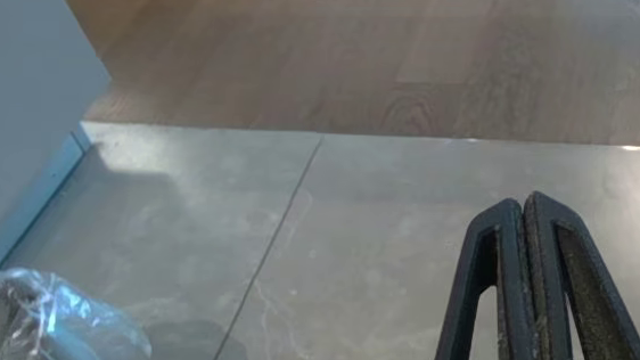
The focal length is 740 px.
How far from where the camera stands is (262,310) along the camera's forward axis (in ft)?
3.287

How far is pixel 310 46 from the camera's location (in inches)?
56.08

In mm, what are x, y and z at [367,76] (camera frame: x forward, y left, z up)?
(1313, -87, 176)

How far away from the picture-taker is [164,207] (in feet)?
3.943

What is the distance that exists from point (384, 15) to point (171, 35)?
430 millimetres

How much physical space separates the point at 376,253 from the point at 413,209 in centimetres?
9.2

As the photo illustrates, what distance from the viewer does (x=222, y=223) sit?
1.143m

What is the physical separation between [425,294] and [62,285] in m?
0.430

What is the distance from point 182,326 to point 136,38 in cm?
77.3

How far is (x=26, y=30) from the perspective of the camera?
3.749 ft

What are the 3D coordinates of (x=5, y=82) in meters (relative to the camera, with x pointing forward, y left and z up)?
(1.116, 0.416, 0.126)

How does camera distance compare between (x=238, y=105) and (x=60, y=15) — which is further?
(x=238, y=105)

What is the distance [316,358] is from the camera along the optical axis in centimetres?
92.3

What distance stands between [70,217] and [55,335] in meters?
0.587

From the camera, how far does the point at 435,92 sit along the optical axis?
1237 millimetres

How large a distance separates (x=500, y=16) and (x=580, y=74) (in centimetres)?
23.0

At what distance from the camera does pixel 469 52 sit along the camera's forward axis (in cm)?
129.7

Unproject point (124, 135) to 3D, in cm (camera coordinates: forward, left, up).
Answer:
(136.8, 32.5, 7.1)

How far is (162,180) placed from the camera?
1.249 meters
